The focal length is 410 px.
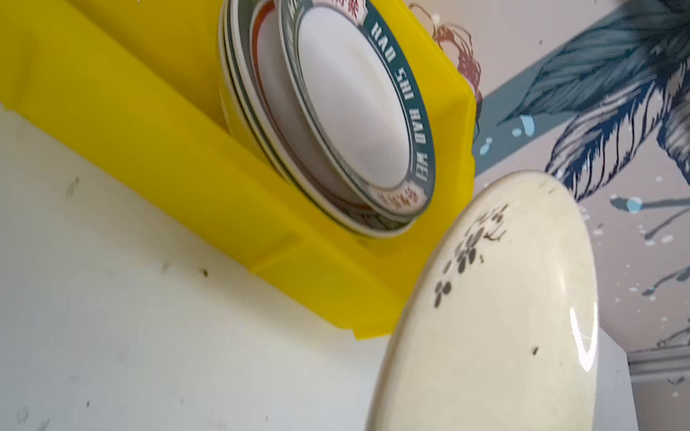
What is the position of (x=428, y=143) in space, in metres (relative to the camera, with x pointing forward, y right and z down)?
(0.362, 0.074, -0.058)

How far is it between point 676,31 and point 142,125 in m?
0.447

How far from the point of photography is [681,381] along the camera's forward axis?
72.2 centimetres

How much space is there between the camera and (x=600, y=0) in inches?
14.40

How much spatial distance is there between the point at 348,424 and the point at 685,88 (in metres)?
0.442

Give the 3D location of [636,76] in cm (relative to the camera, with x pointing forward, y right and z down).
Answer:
(40.6, 29.2, -12.9)

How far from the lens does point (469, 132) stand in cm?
36.8

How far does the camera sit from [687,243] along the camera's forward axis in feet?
1.813

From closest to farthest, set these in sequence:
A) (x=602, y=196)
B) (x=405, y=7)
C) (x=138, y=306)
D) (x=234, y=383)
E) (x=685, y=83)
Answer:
1. (x=138, y=306)
2. (x=234, y=383)
3. (x=405, y=7)
4. (x=685, y=83)
5. (x=602, y=196)

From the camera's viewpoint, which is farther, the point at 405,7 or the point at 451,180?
the point at 405,7

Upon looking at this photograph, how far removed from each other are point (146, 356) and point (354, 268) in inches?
4.89

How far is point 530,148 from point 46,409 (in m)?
0.498

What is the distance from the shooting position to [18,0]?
0.159 metres

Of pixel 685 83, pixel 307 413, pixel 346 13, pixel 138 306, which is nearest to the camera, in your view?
pixel 138 306

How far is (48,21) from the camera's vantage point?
16.2 cm

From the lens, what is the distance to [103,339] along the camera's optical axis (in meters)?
0.220

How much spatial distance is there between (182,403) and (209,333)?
0.133ft

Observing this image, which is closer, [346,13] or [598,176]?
[346,13]

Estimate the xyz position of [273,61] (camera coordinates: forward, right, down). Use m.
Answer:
(0.255, -0.043, -0.086)

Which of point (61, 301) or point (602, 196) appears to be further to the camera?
point (602, 196)

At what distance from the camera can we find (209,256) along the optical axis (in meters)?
0.274

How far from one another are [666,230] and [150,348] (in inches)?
24.91

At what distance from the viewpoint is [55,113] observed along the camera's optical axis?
0.704 feet
